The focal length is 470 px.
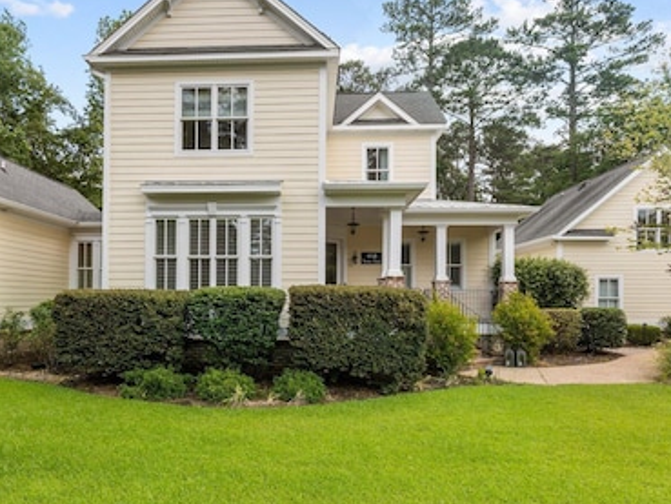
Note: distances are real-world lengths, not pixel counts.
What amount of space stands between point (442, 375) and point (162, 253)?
622 centimetres

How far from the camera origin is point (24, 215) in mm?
12101

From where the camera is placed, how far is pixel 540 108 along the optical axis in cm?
3045

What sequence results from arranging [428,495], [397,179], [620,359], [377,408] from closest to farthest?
[428,495] → [377,408] → [620,359] → [397,179]

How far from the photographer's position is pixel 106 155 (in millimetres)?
9991

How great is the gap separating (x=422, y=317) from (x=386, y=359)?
38.1 inches

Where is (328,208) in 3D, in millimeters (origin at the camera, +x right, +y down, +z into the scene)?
(-252, -972, 11183)

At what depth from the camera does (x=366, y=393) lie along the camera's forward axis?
7.75 metres

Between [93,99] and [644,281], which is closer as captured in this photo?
[644,281]

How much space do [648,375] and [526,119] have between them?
23327 millimetres

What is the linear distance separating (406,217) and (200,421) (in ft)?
27.8

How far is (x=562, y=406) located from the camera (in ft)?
23.4

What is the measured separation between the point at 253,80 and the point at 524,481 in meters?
8.96

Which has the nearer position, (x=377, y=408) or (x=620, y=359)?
(x=377, y=408)

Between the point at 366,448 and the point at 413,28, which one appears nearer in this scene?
the point at 366,448

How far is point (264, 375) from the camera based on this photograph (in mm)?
8403

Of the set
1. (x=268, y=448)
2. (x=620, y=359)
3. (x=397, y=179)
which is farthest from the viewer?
(x=397, y=179)

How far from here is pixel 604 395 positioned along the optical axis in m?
7.94

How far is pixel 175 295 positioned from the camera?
791cm

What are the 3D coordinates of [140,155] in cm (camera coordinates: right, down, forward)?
(-428, -206, 999)

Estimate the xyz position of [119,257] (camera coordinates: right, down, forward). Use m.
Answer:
(-4.75, 0.14, 9.76)

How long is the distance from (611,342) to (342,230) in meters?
7.89

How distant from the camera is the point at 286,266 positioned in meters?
9.87
